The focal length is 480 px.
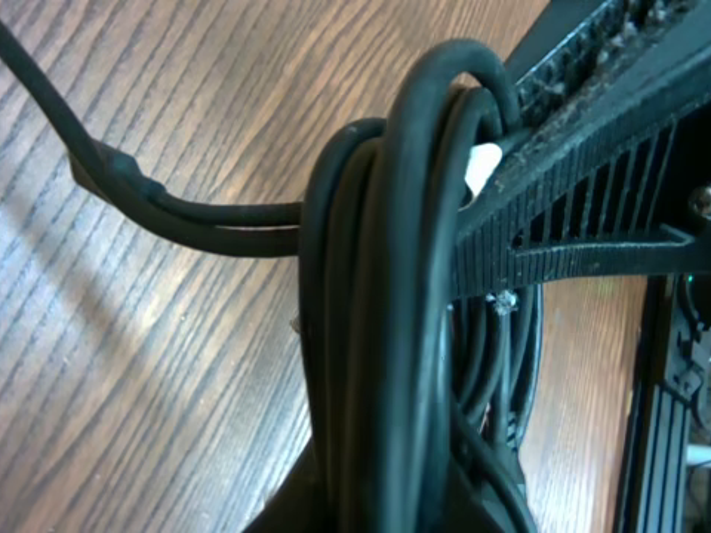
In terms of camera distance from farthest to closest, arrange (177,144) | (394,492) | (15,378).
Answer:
(177,144) → (15,378) → (394,492)

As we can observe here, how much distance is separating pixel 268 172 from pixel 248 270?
0.05 m

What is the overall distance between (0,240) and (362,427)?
0.19 m

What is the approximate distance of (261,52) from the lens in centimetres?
26.3

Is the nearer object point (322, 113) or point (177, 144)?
point (177, 144)

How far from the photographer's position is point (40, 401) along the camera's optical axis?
19.1 cm

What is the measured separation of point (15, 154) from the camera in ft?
0.66

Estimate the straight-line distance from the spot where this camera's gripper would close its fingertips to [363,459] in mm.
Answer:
37

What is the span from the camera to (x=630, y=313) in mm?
405

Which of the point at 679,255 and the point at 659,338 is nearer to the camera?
the point at 679,255

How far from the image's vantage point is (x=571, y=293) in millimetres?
367

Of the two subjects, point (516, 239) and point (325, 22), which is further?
point (325, 22)

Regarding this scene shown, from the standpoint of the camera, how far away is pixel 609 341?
1.261 feet

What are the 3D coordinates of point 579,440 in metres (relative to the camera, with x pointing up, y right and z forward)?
(-0.130, 0.168, 0.347)

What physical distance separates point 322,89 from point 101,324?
0.557ft

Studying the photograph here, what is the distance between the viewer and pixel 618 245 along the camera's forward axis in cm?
9.6

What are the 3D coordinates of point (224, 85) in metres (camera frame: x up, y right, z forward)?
(0.093, -0.066, 0.250)

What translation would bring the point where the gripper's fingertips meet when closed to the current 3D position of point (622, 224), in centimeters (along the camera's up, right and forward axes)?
(4.3, 5.0, 0.1)

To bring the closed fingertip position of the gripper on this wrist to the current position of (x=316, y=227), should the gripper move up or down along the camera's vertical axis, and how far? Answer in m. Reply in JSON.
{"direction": "up", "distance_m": 0.040}

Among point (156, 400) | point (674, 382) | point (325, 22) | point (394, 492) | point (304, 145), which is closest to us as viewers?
point (394, 492)

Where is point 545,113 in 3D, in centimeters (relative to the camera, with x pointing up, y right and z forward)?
(3.0, 3.7, 9.0)

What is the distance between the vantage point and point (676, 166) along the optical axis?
0.09 meters

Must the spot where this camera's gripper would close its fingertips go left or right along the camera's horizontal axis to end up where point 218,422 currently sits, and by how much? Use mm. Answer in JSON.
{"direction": "left", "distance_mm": 67}

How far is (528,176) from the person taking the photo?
82mm

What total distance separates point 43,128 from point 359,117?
6.27 inches

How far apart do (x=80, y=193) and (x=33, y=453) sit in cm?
10.4

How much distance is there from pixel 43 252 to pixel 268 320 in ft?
0.32
